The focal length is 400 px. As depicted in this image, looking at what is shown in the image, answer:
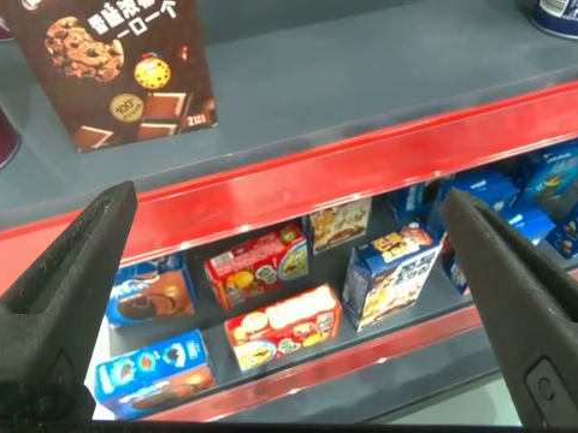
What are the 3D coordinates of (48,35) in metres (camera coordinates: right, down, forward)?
(-0.128, -0.097, 0.198)

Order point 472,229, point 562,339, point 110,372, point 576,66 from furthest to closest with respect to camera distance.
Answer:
point 110,372, point 576,66, point 472,229, point 562,339

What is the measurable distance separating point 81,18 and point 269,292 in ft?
1.705

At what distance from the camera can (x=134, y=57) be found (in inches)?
8.74

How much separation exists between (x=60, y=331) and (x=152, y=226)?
0.170 meters

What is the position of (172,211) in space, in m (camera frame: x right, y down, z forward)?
(-0.073, -0.004, 0.242)

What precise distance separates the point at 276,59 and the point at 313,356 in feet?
1.435

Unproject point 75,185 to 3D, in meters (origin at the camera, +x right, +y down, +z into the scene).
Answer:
(-0.137, -0.020, 0.239)

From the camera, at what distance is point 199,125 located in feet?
0.894

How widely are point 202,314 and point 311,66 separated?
45.0 cm

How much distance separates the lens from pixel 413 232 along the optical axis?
20.97 inches

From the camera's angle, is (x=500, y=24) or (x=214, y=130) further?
(x=500, y=24)

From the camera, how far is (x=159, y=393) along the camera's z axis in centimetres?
51.5

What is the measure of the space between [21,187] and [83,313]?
0.197 meters

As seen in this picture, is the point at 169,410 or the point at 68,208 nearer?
the point at 68,208

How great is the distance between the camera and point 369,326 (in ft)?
2.030

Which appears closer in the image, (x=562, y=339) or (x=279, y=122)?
(x=562, y=339)

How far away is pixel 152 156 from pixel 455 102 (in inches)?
8.58

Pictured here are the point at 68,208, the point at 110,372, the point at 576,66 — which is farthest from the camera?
the point at 110,372

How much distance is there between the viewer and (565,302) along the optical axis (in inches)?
3.50

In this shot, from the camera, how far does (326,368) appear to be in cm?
61.7

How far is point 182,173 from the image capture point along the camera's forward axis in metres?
0.252

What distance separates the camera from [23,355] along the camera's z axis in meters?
0.067
